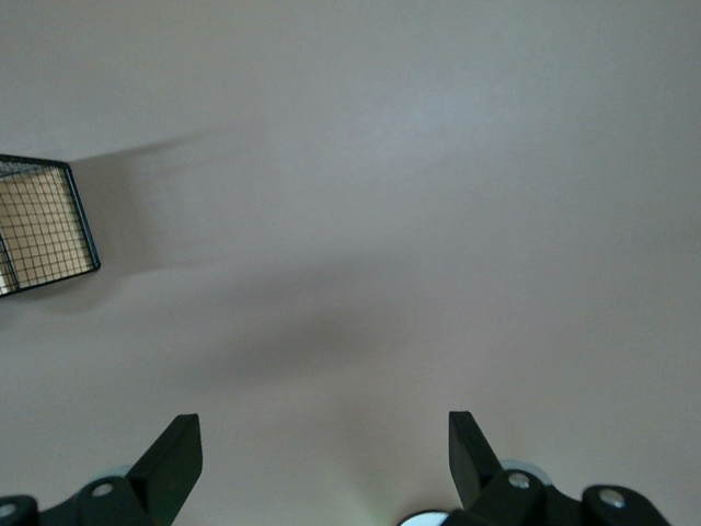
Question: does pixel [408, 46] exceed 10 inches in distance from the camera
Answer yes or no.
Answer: Yes.

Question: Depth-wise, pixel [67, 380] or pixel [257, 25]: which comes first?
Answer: Should be pixel [257, 25].

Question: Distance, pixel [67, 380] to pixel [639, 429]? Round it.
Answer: It comes to 34 inches.

